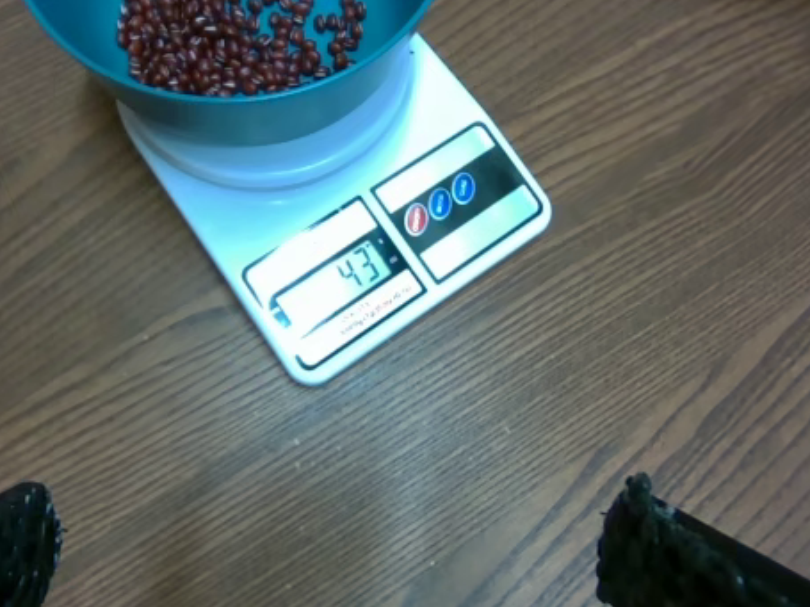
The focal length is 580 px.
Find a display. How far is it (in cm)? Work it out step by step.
Position in the image: (348, 276)
Edge pixels: (286, 318), (381, 255)
Size in the image = √((381 − 286)² + (318 − 255)²) = 114 px
Physical size ≈ 5.3 cm
Depth = focal length × physical size / size in the image = 580 × 5.3 / 114 = 27.0 cm
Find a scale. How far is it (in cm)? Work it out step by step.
Position in the image: (351, 219)
Edge pixels: (209, 253), (460, 82)
Size in the image = √((460 − 209)² + (253 − 82)²) = 304 px
Physical size ≈ 15.1 cm
Depth = focal length × physical size / size in the image = 580 × 15.1 / 304 = 28.8 cm
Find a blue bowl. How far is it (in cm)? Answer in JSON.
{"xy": [264, 118], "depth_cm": 21.2}
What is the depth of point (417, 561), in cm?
25.3
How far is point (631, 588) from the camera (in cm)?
9.2
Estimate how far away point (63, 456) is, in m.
0.261
